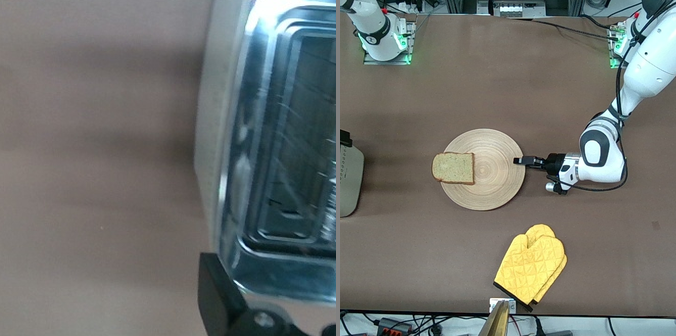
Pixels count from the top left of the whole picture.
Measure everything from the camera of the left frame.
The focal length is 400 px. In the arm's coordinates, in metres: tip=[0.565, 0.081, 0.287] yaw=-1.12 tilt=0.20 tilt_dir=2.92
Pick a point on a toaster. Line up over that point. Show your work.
Toaster: at (325, 117)
Going straight down, the gripper lands at: (132, 101)
Offset right in the picture ~ 0.141 m
Offset up in the picture ~ 0.029 m (measured parallel to the ground, though from here the point appears below the landing spot)
Picture right, in the arm's axes = (cos(yaw), sin(yaw)) = (cos(-1.12), sin(-1.12)) = (0.436, -0.900)
Picture up, in the arm's axes = (-sin(yaw), cos(yaw)) = (0.900, 0.436)
Move = offset right * picture right + offset up * picture up = 0.141 * (0.436, -0.900) + 0.029 * (0.900, 0.436) = (0.088, -0.114) m
New position = tip + move = (0.565, 0.081) + (0.088, -0.114) = (0.653, -0.033) m
Distance to move = sqrt(0.088**2 + (-0.114)**2) = 0.144 m
Lined up to begin with (within 0.02 m)? 0.144 >= 0.02, so no
